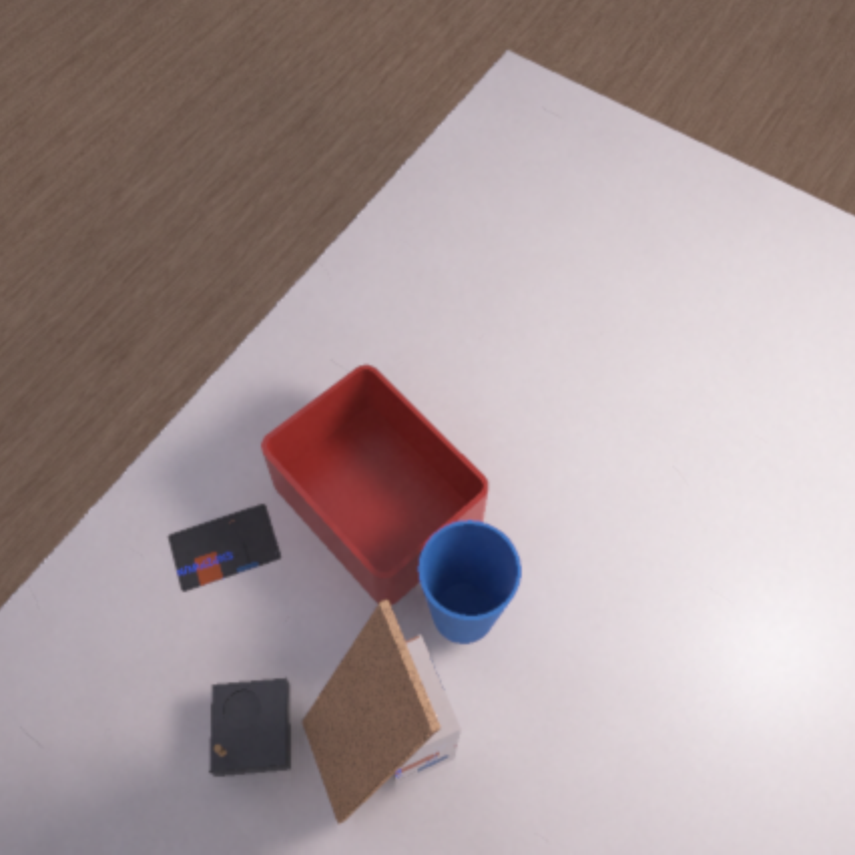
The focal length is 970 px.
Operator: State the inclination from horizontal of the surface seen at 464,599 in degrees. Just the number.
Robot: 0
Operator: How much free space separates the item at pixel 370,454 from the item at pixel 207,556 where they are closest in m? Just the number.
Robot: 0.015
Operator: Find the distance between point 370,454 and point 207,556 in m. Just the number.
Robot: 0.164
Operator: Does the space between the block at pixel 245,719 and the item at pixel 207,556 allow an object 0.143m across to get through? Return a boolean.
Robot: False
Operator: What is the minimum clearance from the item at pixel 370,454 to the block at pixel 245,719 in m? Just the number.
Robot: 0.093
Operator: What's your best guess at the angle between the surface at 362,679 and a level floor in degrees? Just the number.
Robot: 72
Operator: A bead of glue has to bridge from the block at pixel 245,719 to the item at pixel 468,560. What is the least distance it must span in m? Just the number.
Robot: 0.121
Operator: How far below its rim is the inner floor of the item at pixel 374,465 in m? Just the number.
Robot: 0.071
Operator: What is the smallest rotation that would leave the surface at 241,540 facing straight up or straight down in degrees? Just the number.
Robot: 0
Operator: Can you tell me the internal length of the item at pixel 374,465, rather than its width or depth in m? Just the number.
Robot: 0.151
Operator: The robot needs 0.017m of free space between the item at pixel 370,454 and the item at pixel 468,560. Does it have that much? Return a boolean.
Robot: False
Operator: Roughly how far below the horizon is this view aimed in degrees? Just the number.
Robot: 64
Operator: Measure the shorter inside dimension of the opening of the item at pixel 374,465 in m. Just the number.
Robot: 0.111
